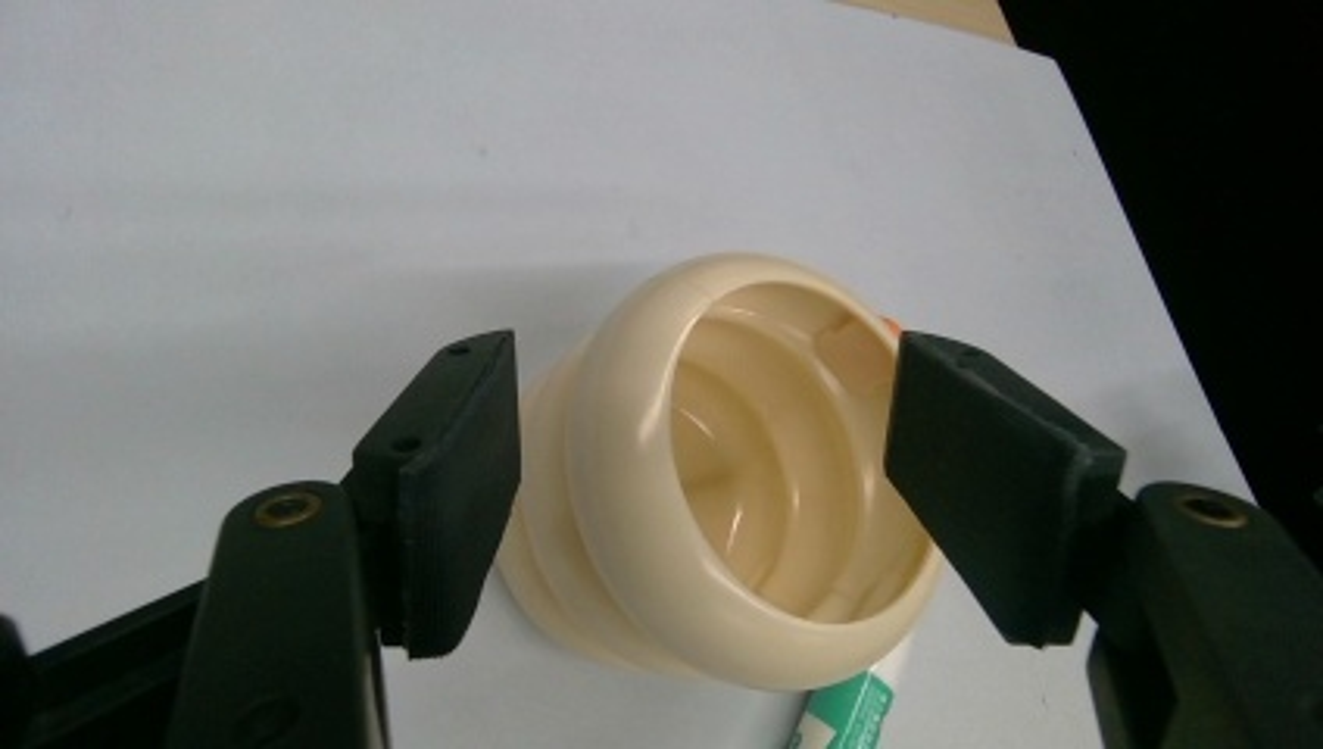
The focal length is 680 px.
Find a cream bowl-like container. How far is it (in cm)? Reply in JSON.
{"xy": [709, 494], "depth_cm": 22.8}
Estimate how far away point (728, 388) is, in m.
0.22
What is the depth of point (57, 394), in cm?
16.7
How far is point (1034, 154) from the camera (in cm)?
43.5
